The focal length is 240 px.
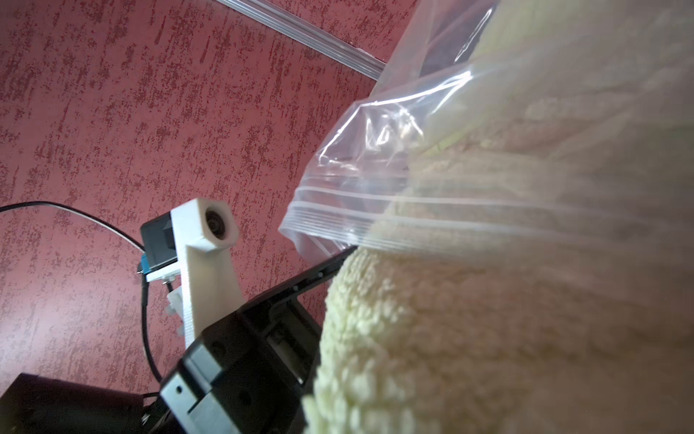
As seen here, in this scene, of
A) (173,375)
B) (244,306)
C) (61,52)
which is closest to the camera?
(173,375)

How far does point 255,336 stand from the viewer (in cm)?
13.1

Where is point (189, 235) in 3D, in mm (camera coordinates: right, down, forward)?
(-92, 12, 146)

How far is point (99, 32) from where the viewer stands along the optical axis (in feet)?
1.594

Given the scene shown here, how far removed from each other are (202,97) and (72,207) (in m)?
0.324

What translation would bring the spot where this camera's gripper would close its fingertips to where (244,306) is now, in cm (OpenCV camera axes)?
(-5.5, -0.2, 4.0)

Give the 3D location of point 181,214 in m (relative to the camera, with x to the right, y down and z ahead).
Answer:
(-0.099, 0.001, 0.149)

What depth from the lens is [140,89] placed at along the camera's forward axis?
0.509 m

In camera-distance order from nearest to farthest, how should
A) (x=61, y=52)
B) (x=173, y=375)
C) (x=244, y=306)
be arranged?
1. (x=173, y=375)
2. (x=244, y=306)
3. (x=61, y=52)

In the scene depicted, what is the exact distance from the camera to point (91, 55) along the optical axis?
481mm

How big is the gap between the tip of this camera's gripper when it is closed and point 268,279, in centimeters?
54.6

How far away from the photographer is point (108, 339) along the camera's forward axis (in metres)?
0.488

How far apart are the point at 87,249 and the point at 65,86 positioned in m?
0.294

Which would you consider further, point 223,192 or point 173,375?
point 223,192

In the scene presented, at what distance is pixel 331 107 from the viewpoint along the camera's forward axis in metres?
0.660

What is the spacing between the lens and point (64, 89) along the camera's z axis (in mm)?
466

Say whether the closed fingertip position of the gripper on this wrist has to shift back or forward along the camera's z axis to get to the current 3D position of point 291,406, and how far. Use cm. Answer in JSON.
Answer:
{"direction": "forward", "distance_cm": 3.2}

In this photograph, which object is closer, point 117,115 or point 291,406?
point 291,406

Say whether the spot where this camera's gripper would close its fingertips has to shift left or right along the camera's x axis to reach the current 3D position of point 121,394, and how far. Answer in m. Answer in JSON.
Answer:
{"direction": "left", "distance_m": 0.131}

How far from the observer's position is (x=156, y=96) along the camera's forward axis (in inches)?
20.45

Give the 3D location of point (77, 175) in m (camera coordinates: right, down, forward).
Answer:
(-0.519, -0.068, 0.473)

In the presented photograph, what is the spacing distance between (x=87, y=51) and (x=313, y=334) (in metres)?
0.694

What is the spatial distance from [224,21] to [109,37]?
0.747ft

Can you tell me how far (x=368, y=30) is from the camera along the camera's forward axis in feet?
1.933

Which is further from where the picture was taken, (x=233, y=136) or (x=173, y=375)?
(x=233, y=136)

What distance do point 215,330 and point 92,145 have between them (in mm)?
594

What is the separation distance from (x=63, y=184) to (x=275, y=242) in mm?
412
